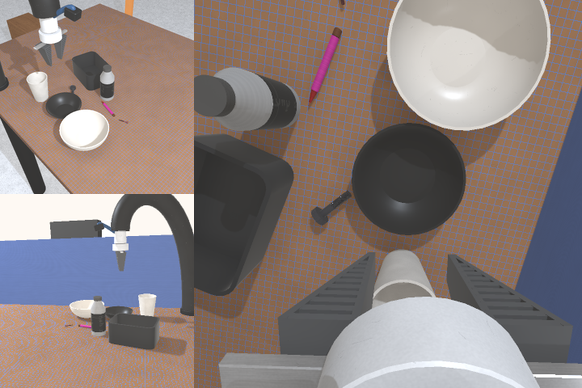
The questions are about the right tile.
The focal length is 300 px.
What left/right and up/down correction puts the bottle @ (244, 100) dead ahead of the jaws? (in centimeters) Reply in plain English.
To center the bottle @ (244, 100) on the tool axis, the gripper moves 13.5 cm left and 10.0 cm up.
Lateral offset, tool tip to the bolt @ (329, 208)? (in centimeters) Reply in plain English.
Compared with the fingertips, the bolt @ (329, 208) sits off to the side by 9.3 cm left.
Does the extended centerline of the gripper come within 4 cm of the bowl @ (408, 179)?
Yes
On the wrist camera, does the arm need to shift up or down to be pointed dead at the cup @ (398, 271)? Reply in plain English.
Judging by the wrist camera, the tool tip reaches alignment with the cup @ (398, 271) by moving down.
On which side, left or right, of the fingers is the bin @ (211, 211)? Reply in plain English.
For alignment with the bin @ (211, 211), the direction of travel is left.
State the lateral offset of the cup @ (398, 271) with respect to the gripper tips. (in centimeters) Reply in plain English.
The left/right gap between the gripper fingers and the cup @ (398, 271) measures 0.6 cm left.
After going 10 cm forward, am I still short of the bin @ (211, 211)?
Yes
